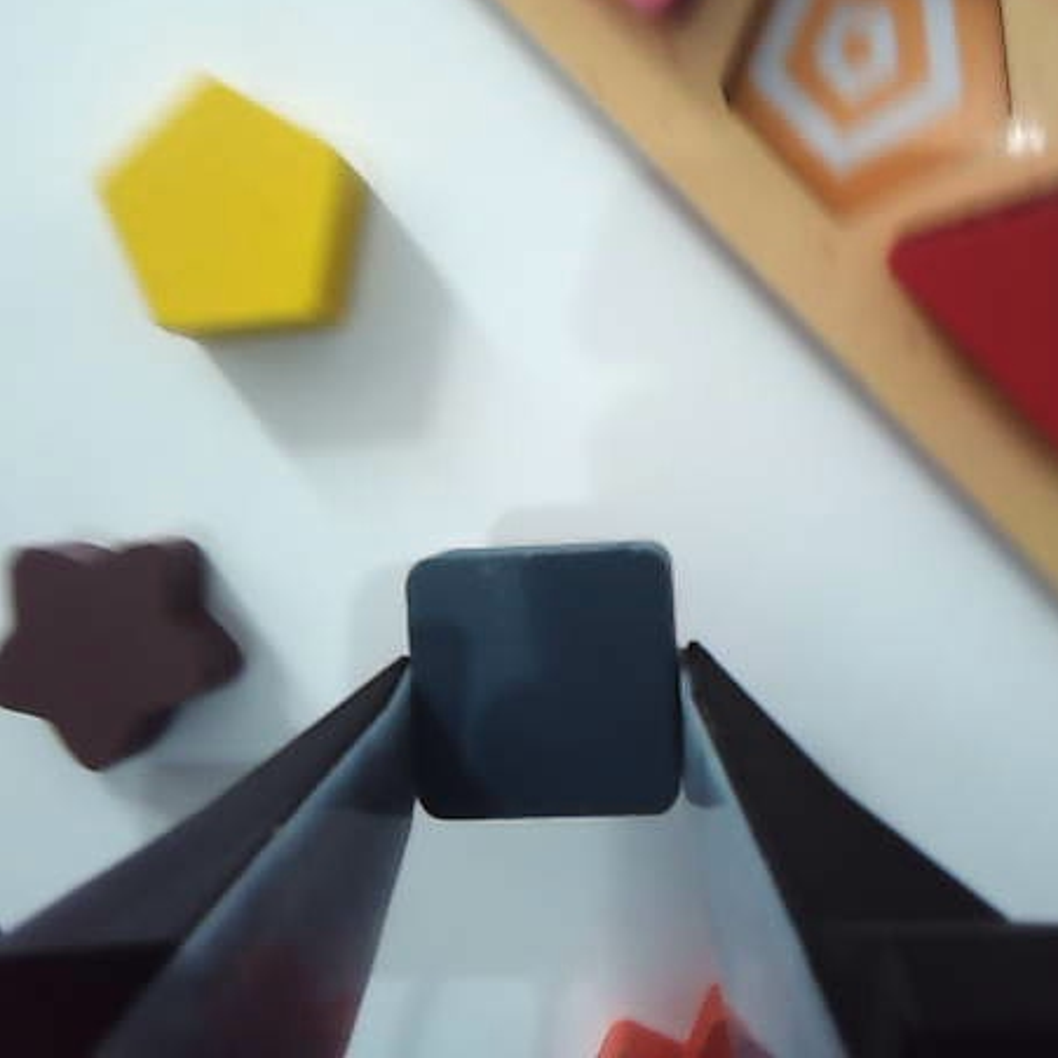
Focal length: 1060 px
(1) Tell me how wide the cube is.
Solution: Around 3.1 centimetres
